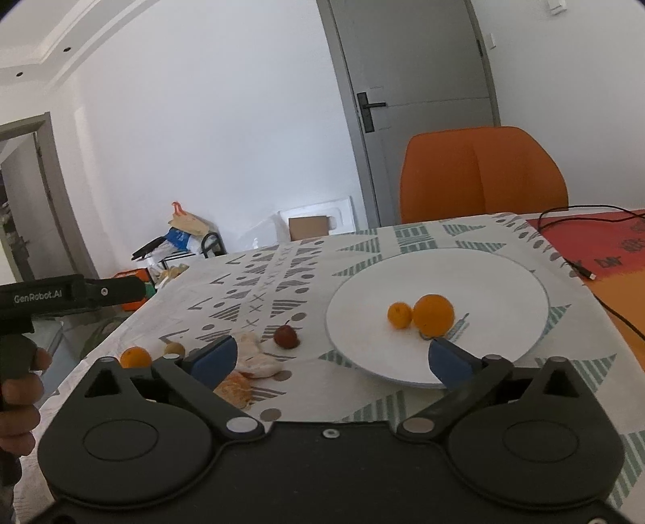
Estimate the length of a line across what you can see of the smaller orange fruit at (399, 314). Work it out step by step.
Physical size ≈ 2.6 cm
Opposite edges: (399, 302), (399, 329)
Apparent size = 329 - 302 = 27 px
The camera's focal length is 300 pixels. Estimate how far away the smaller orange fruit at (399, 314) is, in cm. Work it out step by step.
Depth = focal length * physical size / apparent size = 300 * 2.6 / 27 = 28.9 cm
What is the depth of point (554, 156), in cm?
94.7
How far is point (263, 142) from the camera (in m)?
1.69
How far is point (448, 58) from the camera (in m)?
1.30
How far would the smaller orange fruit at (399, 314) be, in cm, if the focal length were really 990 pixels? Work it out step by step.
Depth = focal length * physical size / apparent size = 990 * 2.6 / 27 = 95.3 cm
